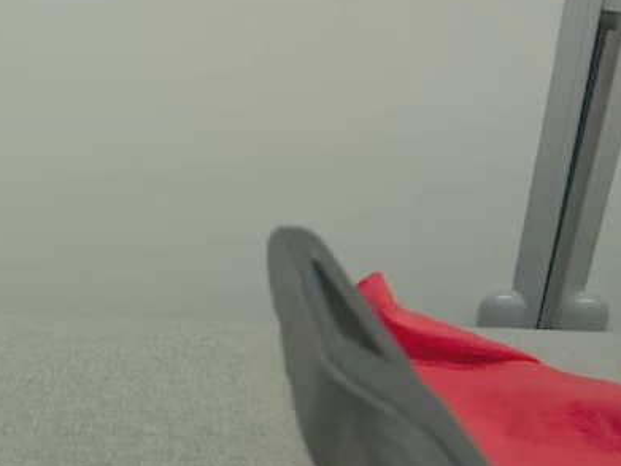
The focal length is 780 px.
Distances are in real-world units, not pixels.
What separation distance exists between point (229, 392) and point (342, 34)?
0.366 metres

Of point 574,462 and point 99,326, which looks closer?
point 574,462

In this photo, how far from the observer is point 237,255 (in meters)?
0.702

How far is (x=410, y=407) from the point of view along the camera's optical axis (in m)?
0.079

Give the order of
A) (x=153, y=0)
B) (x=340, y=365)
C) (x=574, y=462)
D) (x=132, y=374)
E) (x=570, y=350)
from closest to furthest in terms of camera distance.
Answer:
(x=340, y=365) < (x=574, y=462) < (x=132, y=374) < (x=570, y=350) < (x=153, y=0)

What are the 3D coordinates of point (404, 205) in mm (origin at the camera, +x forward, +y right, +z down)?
(700, 78, -23)

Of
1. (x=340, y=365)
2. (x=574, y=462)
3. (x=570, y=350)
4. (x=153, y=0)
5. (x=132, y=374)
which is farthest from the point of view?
(x=153, y=0)

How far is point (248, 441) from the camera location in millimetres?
325

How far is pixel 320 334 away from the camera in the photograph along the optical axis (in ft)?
0.284

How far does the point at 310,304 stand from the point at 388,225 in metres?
0.619

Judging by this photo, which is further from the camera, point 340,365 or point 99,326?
point 99,326

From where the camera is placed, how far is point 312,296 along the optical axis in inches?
3.61

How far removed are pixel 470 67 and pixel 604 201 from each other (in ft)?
0.559

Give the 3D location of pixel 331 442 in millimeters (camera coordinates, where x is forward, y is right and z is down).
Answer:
(84, 2, 22)

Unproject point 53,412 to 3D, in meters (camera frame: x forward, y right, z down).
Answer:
(0.331, -0.113, 0.080)

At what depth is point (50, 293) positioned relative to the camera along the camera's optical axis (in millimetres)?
692

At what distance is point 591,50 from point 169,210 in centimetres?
36.8

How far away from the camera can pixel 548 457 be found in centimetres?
28.5

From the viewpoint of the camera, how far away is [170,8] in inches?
23.99

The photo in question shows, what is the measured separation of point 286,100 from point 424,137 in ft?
0.392

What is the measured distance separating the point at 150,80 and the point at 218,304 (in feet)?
0.708

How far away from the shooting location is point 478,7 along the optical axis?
64.1 centimetres

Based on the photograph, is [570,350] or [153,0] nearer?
[570,350]
